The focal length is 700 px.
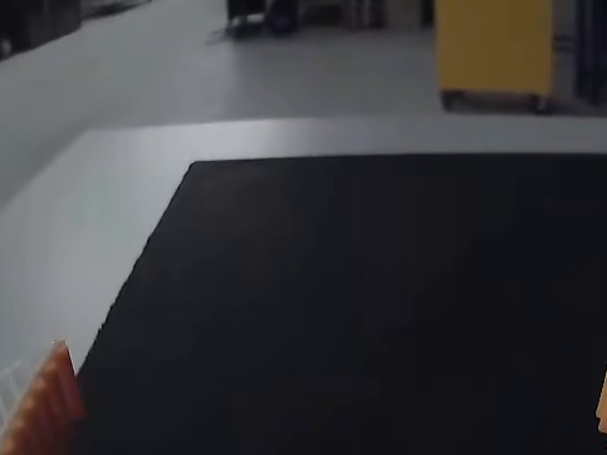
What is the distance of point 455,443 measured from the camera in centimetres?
41.1

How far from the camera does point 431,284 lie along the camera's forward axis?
2.004 ft

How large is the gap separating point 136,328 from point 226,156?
0.461m

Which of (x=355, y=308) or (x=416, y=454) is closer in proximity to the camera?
(x=416, y=454)

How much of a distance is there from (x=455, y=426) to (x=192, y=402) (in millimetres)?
183

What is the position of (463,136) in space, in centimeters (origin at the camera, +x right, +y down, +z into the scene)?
(24.3, -14.1, 103.8)

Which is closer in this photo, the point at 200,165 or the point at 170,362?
the point at 170,362

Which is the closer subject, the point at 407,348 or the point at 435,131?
the point at 407,348

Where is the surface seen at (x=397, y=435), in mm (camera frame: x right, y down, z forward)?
(59, 133, 425)

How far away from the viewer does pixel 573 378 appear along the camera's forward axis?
464mm

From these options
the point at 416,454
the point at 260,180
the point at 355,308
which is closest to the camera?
the point at 416,454

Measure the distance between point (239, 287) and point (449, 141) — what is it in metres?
0.509

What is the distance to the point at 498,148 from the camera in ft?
3.165

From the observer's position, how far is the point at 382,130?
1.079 meters

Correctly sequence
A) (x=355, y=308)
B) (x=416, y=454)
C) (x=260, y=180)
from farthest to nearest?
(x=260, y=180), (x=355, y=308), (x=416, y=454)

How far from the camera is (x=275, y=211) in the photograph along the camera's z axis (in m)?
0.784

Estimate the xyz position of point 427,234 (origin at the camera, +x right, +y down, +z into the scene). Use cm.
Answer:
(12.7, 0.7, 70.6)

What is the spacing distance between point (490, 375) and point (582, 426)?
3.28 inches

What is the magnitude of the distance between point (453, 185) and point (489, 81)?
11.616 ft

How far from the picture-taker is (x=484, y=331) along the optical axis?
1.743ft

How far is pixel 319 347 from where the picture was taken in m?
0.528

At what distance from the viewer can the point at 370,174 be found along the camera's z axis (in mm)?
881

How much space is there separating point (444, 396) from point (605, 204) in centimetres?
42.2
